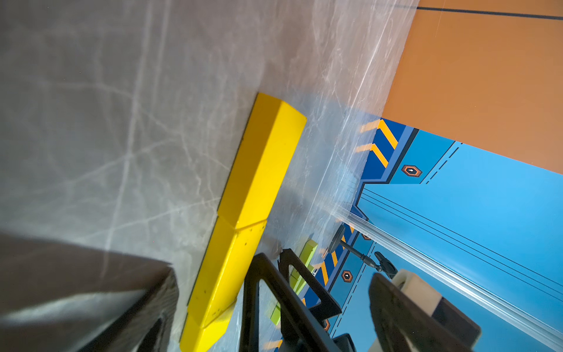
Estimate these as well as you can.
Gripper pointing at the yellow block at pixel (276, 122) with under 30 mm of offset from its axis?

nope

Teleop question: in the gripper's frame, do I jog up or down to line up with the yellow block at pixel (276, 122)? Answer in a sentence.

It's up.

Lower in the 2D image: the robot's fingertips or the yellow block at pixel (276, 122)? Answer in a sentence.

In the 2D image, the robot's fingertips appear lower than the yellow block at pixel (276, 122).

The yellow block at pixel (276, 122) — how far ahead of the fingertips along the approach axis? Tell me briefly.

About 23 mm along the axis.

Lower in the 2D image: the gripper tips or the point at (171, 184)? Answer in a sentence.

In the 2D image, the gripper tips appear lower than the point at (171, 184).

